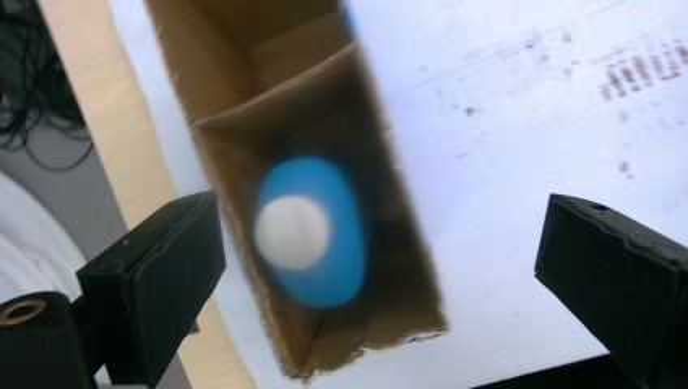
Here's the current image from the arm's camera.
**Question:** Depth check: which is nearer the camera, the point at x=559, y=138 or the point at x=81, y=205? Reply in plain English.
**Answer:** Going with the point at x=559, y=138.

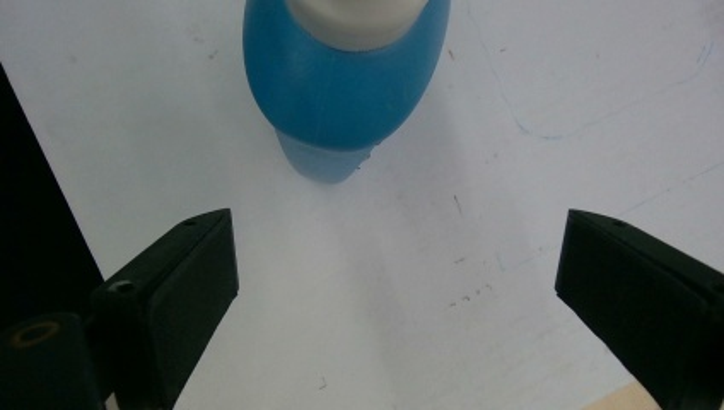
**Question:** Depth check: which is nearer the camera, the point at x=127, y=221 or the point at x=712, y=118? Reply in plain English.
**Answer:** Going with the point at x=127, y=221.

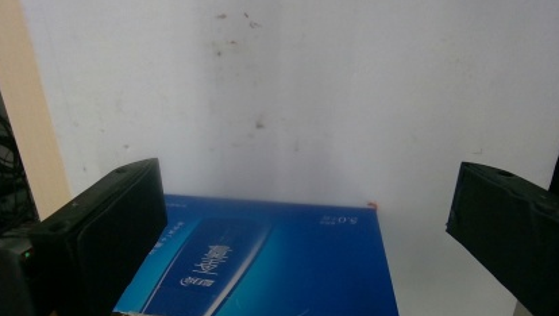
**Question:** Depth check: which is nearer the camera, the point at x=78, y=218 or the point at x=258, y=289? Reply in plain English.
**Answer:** Going with the point at x=78, y=218.

